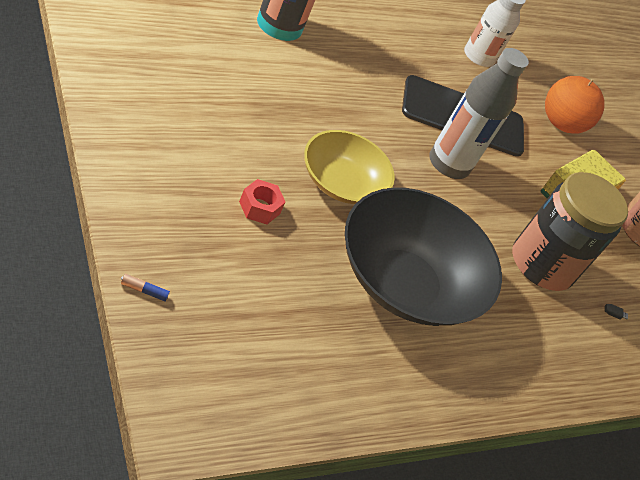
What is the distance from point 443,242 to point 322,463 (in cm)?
29.9

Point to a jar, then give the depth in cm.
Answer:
(570,231), 98.1 cm

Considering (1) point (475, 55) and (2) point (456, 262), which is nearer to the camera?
(2) point (456, 262)

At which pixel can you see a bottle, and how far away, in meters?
(494, 32), 1.237 meters

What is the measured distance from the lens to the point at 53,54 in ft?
3.408

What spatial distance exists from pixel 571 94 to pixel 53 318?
0.892 metres

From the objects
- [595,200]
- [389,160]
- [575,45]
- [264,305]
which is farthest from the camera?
[575,45]

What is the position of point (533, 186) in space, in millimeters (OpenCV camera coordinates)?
(257, -65, 1155)

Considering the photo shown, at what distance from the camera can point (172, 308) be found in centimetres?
87.5

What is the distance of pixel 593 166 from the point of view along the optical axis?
1152 millimetres

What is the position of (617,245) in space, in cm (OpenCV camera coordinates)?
(35.3, 0.7, 113.8)

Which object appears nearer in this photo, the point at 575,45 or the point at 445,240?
the point at 445,240

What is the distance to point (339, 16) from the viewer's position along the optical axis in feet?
4.076

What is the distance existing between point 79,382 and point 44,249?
265 millimetres

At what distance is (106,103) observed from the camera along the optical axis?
1.009 meters

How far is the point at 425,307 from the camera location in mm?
971

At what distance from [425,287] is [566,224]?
0.158 meters

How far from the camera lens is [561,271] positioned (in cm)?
102.0

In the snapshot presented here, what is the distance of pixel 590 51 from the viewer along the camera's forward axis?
1391mm
